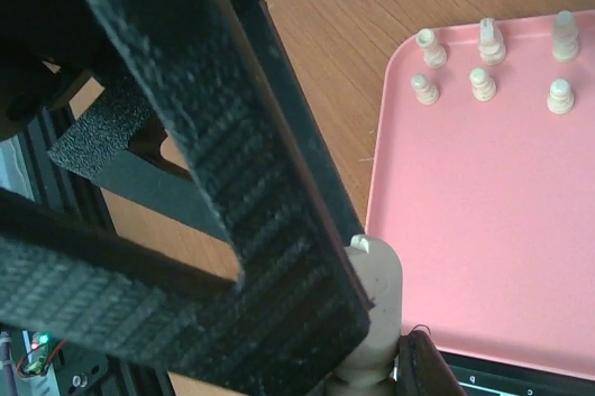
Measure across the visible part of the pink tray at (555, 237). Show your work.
Real size ≈ 22.1 cm
Opposite edges: (542, 17), (542, 369)
Size in pixels = 369 - 17 = 352 px
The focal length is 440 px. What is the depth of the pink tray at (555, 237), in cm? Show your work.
Distance = focal length × real size / size in pixels = 440 × 22.1 / 352 = 27.6 cm
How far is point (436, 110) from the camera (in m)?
0.315
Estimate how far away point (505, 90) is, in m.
0.297
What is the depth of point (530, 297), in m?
0.265
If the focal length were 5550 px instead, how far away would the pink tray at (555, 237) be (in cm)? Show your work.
Distance = focal length × real size / size in pixels = 5550 × 22.1 / 352 = 348.5 cm
